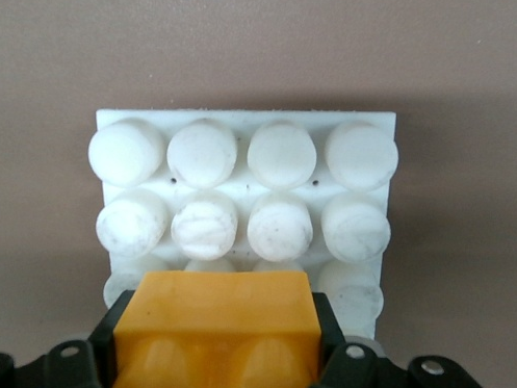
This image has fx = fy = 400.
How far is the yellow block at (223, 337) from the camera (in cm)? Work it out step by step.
Actual size ≈ 6.2 cm
Opposite edges: (113, 337), (321, 337)
Size in pixels = 321 − 113 = 208 px
Depth = focal length × actual size ÷ size in pixels = 400 × 6.2 ÷ 208 = 11.9 cm
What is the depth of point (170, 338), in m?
0.119
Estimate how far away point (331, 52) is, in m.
0.168
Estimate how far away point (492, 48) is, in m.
0.165
